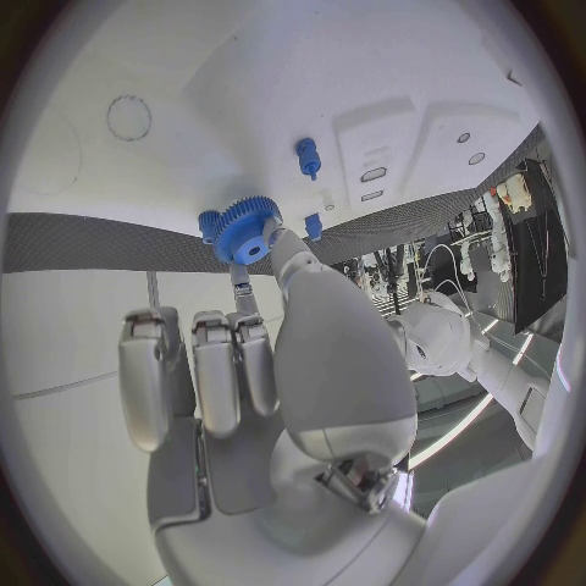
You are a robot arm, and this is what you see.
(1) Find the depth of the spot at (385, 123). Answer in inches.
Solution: 2.9 inches
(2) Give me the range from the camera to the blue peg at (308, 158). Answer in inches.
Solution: 3.6 inches
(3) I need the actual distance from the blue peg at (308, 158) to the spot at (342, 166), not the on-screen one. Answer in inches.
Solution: 1.7 inches
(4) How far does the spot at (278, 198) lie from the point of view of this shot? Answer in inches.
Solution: 6.0 inches
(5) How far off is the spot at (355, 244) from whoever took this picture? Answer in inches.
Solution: 16.1 inches
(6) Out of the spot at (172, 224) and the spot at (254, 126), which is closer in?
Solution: the spot at (254, 126)
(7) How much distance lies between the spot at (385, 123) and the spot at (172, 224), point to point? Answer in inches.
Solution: 7.7 inches
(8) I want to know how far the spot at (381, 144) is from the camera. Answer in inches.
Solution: 3.6 inches
